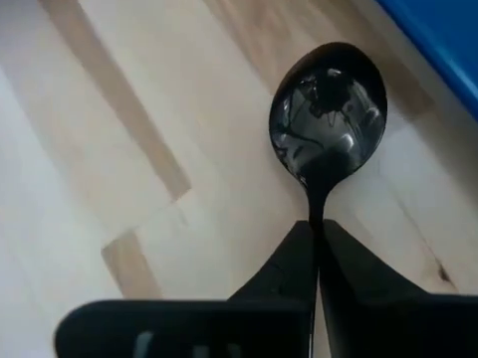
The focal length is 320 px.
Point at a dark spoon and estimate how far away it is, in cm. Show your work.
Location: (328, 113)
Opposite edges: (272, 103), (365, 160)
Apparent span = sqrt((365 - 272)**2 + (160 - 103)**2) = 109 px
Real span ~ 3.5 cm
Distance from the camera = focal length * real span / apparent span = 320 * 3.5 / 109 = 10.3 cm
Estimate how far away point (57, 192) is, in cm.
12.0
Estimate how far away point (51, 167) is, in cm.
12.2
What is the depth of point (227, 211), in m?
0.112
